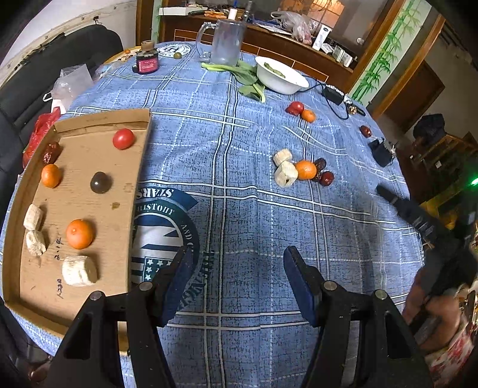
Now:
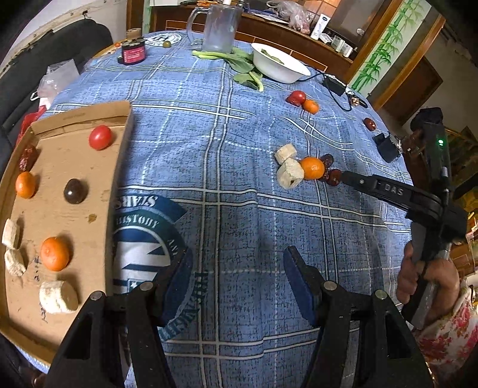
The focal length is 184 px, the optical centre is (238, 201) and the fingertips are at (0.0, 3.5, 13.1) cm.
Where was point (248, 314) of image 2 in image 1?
[247, 288]
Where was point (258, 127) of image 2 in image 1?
[260, 134]
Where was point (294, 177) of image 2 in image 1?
[288, 176]
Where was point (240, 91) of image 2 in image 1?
[244, 102]
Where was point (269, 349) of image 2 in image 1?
[266, 324]
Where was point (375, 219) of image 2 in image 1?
[366, 216]
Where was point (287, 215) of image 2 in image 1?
[282, 209]
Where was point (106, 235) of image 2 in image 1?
[128, 220]
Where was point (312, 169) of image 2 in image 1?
[305, 170]
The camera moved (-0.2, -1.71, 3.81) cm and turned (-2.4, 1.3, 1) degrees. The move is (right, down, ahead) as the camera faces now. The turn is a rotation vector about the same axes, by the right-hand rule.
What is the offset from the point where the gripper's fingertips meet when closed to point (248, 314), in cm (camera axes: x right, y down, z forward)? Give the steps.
Match in image 1: (247, 288)
Lens distortion: too large to triangulate
Depth ≈ 14.7 cm
Right of the camera ≈ 0.9 cm
Down from the camera ≈ 10.6 cm
Offset = (right, down, depth) - fingertips = (0.9, 10.6, 14.7) - (0.0, 3.5, 13.1) = (0.9, 7.1, 1.6) cm
Is that point where the fingertips would close? no
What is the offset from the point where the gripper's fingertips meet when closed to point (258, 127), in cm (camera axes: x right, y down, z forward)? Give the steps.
Match in image 1: (260, 134)
Lens distortion: small
Corrected for the turn = (260, 134) rotated by (2.4, -1.3, -1) degrees = (255, 125)
Parallax in x = 255 - 258 = -3 px, too small to triangulate
Depth ≈ 24.2 cm
Right of the camera ≈ 2.9 cm
Down from the camera ≈ -10.4 cm
Offset = (right, down, depth) - fingertips = (2.9, -10.4, 24.2) - (0.0, 3.5, 13.1) = (2.9, -13.9, 11.1) cm
Is that point where the fingertips would close? no
